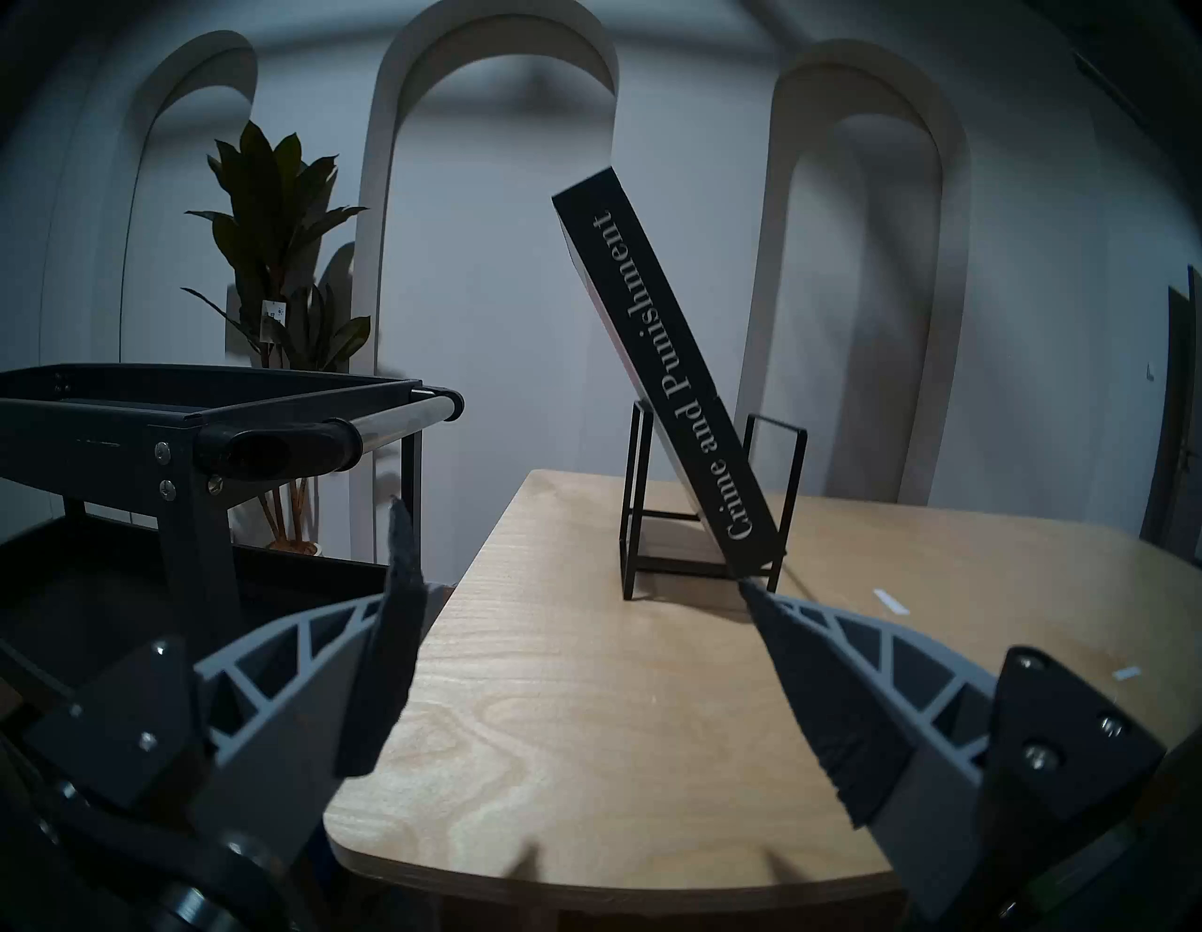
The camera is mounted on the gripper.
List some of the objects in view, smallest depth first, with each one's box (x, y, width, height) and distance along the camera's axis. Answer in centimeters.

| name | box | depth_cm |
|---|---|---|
| black book | [552, 168, 231, 408] | 25.9 |
| green potted plant | [183, 122, 188, 432] | 117.5 |

